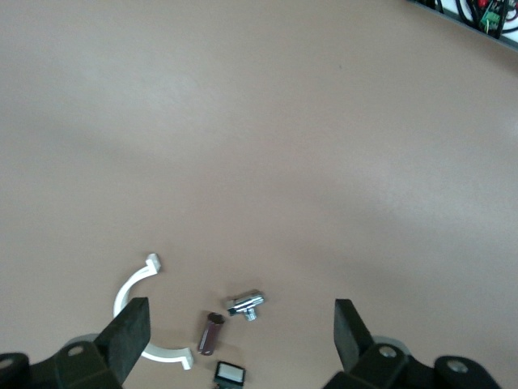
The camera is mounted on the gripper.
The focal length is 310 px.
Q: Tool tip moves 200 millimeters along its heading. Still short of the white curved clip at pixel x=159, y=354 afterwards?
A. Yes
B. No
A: A.
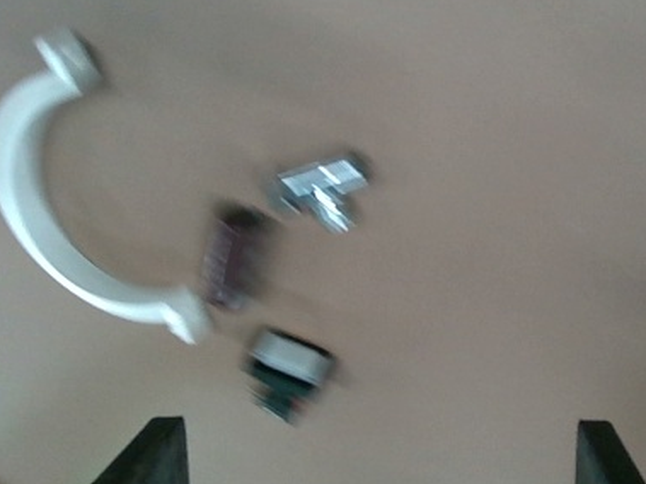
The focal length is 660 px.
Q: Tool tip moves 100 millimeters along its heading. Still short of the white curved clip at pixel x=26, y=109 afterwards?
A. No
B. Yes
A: B.
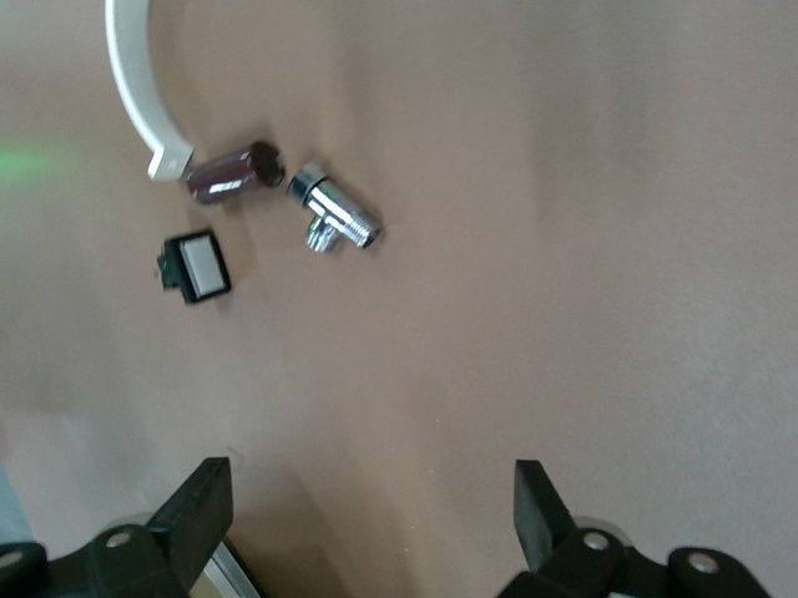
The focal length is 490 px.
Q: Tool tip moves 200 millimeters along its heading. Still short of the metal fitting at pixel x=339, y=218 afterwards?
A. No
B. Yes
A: A.
